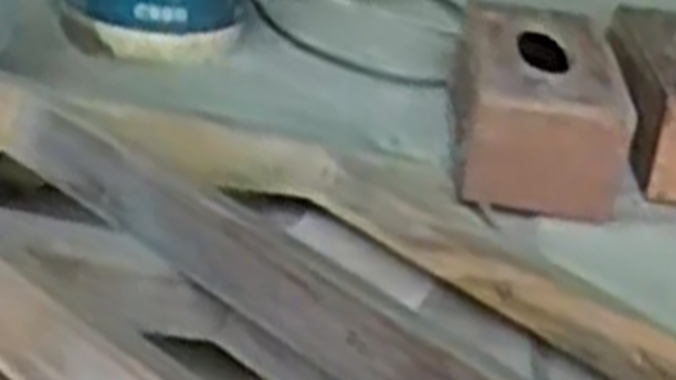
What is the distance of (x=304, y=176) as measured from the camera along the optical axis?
112.9 centimetres

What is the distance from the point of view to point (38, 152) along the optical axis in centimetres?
87.3

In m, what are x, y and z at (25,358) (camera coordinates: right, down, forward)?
(-0.134, 0.072, 0.639)

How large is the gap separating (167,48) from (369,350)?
0.804 m

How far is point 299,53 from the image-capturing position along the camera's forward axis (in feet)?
5.237

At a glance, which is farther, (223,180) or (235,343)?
(223,180)

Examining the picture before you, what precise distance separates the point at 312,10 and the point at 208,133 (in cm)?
75.5

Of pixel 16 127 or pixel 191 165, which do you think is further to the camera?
pixel 191 165

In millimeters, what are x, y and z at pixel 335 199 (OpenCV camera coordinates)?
(-2, 7, 1128)

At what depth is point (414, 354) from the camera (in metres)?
0.702

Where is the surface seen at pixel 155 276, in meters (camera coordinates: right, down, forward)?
(-0.097, 0.046, 0.800)

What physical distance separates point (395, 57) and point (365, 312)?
3.632 ft

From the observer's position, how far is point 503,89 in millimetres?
1249

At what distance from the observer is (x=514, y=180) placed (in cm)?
127.8

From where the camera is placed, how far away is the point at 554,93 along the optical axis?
4.072 feet

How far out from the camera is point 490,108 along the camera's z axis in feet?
4.080

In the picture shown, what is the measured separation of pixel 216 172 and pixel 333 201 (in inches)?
3.85

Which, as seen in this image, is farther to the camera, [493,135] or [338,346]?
[493,135]

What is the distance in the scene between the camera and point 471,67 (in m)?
1.342

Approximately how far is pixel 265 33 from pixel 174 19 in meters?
0.124

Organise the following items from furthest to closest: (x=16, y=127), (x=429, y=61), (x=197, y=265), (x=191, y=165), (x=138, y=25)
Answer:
(x=429, y=61) → (x=138, y=25) → (x=191, y=165) → (x=16, y=127) → (x=197, y=265)

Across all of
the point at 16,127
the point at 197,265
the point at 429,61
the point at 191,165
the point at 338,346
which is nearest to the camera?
the point at 338,346

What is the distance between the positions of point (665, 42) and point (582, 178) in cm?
22.0
